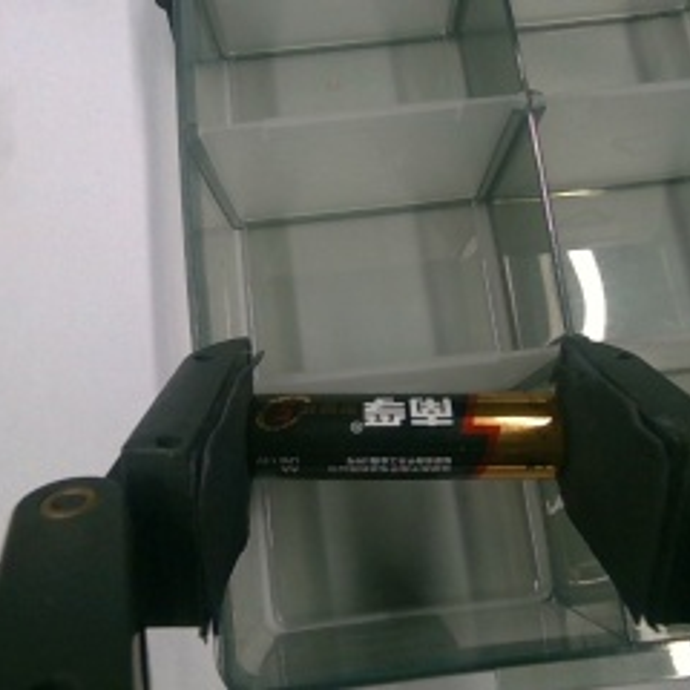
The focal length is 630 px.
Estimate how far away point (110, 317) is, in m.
0.153
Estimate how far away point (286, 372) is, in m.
0.148
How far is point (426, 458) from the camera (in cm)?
8.4
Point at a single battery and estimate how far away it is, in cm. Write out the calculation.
Pixel: (403, 435)
Endpoints: (251, 439), (558, 432)
Apparent size = √((558 - 251)² + (439 - 432)²) = 307 px
Physical size ≈ 4.2 cm
Distance from the camera = focal length · physical size / apparent size = 630 · 4.2 / 307 = 8.6 cm
